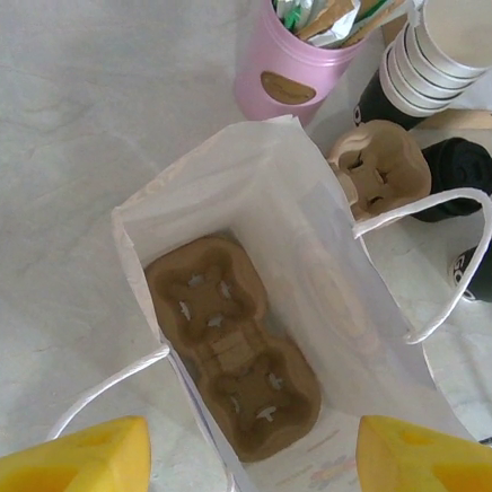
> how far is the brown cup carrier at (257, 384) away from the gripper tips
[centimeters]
37 cm
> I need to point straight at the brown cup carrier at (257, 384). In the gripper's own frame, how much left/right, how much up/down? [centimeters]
1 cm right, 23 cm down
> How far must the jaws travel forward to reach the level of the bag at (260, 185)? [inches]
10 in
